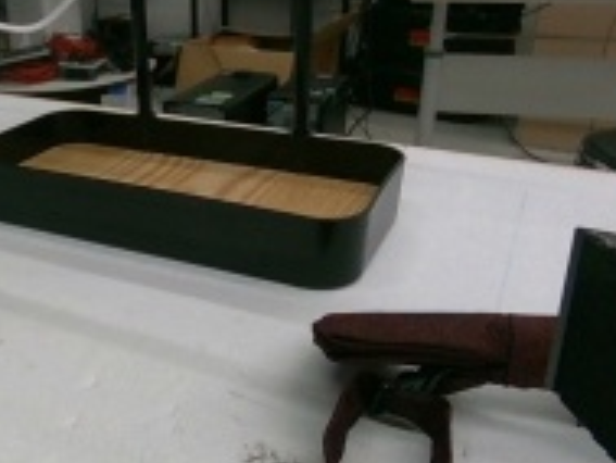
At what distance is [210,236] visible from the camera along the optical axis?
0.928 feet

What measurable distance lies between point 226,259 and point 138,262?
38mm

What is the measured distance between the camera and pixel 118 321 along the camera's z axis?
0.809ft

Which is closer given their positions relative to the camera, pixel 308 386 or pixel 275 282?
pixel 308 386

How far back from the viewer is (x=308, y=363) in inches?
9.18

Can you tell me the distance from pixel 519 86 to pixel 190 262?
169.8cm

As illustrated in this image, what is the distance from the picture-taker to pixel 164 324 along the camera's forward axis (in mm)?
248

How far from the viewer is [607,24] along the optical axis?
7.355ft

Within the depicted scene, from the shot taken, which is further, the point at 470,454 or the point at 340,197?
the point at 340,197

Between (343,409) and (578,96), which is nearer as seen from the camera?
(343,409)

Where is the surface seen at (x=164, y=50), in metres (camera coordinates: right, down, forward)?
(-0.628, -0.794, 3.050)

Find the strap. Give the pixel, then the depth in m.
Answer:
[464, 350], 0.199 m

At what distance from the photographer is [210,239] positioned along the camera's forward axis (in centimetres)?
28.3

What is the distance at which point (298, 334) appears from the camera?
24.9 centimetres

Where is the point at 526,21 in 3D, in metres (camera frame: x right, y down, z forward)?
(0.645, -0.642, 2.345)

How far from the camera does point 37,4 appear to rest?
113.57 inches

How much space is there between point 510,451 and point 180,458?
0.088m

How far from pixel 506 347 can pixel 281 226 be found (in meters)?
0.096
